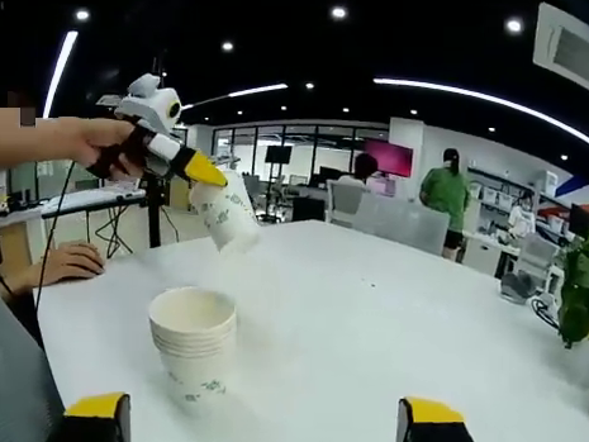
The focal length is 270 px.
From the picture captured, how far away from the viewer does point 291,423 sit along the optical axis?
200 millimetres

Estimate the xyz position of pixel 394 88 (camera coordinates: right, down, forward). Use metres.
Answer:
(1.601, -2.137, 3.642)

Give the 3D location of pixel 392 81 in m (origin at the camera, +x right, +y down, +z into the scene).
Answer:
(1.330, -1.900, 3.070)

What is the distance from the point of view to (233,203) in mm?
293

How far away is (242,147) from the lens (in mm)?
5198

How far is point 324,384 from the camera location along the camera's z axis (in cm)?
26.2

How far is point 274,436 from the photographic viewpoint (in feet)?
0.592

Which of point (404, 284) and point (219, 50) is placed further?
point (219, 50)

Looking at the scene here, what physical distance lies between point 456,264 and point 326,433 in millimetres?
1037

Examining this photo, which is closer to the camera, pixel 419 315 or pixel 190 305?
pixel 190 305

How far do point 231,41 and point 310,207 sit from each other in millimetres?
2684

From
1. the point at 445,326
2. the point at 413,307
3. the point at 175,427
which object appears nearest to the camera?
the point at 175,427

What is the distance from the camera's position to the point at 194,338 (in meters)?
0.169

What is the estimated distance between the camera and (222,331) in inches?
7.20

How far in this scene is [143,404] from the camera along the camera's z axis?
17.9cm

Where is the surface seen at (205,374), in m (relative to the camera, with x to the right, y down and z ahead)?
(-0.070, 0.123, 0.181)

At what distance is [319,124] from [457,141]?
2.785m

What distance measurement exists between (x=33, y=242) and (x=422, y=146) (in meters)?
5.507

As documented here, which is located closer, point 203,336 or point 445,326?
point 203,336

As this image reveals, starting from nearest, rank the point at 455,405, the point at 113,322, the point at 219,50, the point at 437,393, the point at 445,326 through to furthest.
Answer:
the point at 455,405, the point at 437,393, the point at 113,322, the point at 445,326, the point at 219,50

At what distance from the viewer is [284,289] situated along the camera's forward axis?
50.5 centimetres

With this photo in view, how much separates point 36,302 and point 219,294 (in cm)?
38.0

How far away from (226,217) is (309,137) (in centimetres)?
535.9
